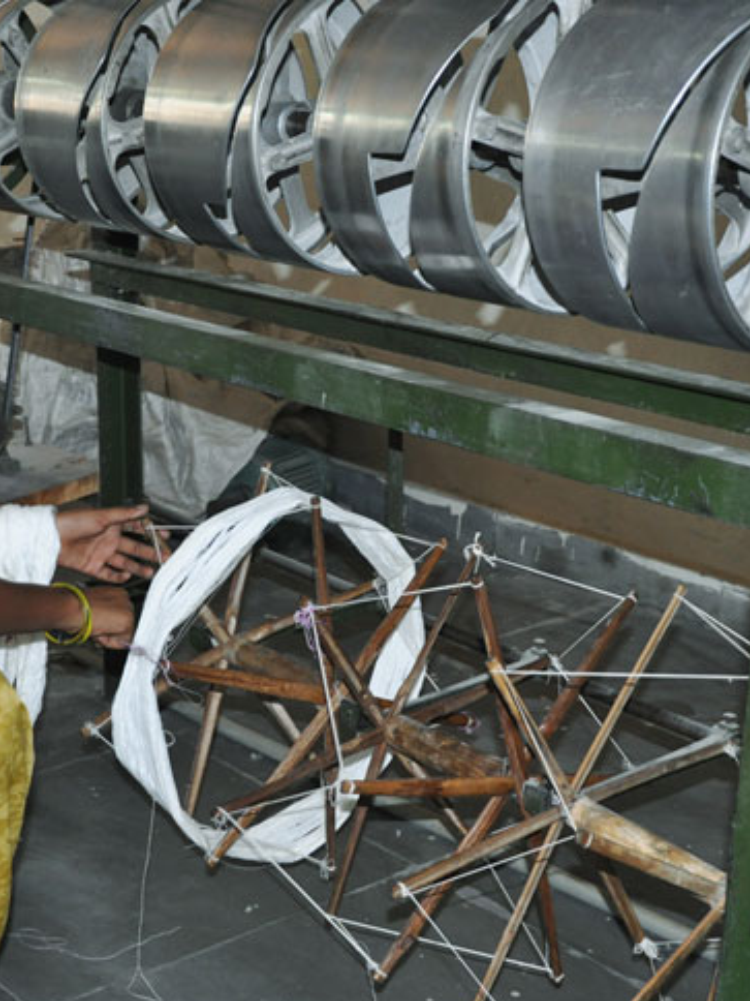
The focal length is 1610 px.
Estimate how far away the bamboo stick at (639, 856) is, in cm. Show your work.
Opposite edges: (570, 815), (726, 893)
Actual span ≈ 20.4 cm
Apparent span = √((726 - 570)² + (893 - 815)²) = 174 px
Distance = focal length · actual span / apparent span = 1610 · 20.4 / 174 = 188.8 cm
